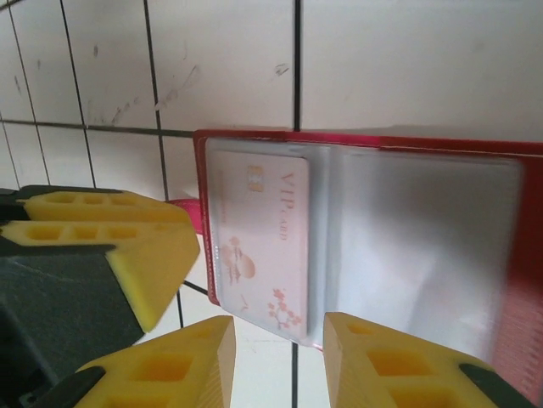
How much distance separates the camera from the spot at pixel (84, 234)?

114 millimeters

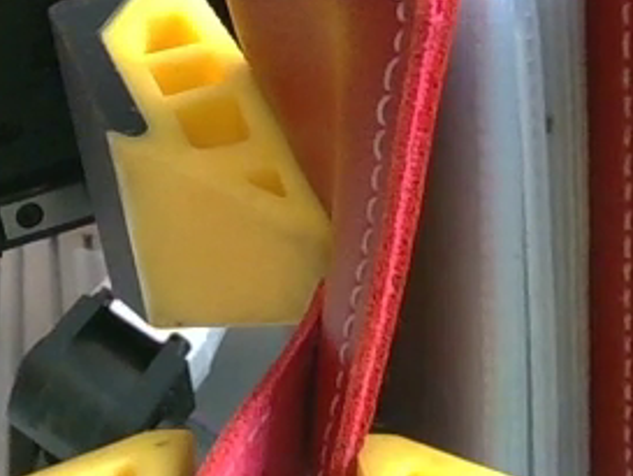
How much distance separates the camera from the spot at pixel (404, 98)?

76 millimeters

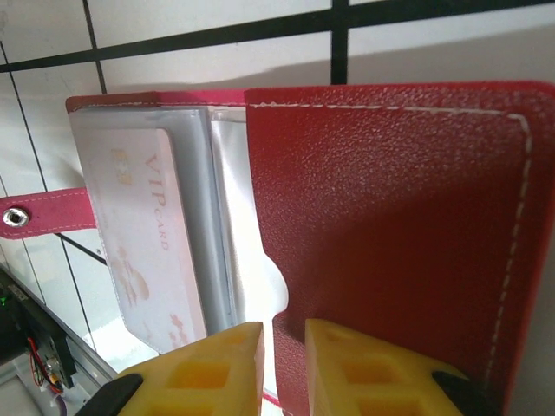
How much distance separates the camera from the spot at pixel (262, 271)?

98 millimeters

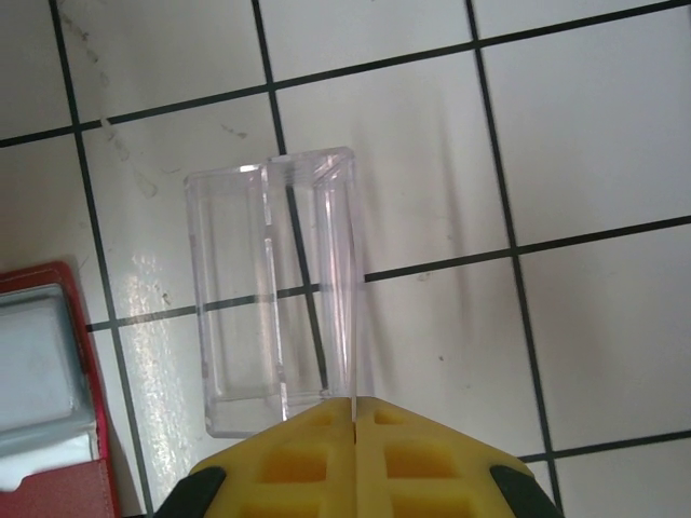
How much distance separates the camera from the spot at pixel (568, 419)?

202 millimeters

